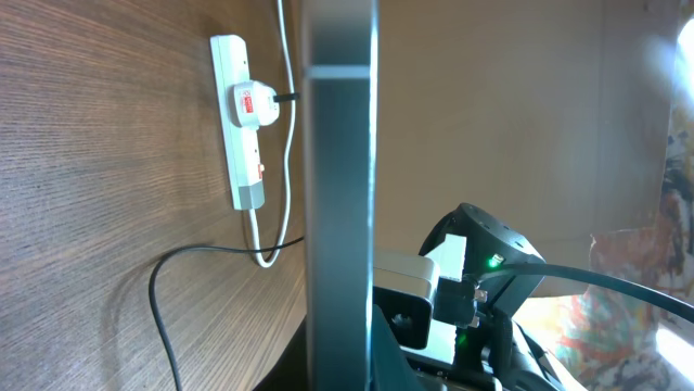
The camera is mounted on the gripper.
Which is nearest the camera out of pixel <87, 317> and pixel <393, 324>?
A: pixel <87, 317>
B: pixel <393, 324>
B
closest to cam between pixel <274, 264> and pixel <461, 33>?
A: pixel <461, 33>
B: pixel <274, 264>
B
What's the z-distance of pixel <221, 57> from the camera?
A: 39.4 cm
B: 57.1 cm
A
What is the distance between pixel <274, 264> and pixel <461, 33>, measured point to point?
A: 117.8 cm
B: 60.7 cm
B
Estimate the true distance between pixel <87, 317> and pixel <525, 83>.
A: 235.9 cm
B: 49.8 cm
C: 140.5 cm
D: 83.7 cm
D
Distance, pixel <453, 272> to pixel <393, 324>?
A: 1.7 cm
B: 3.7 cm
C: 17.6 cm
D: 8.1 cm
B
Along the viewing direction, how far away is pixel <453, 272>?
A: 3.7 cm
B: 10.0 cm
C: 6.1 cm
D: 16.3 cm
D
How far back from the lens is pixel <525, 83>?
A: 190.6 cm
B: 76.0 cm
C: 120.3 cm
B
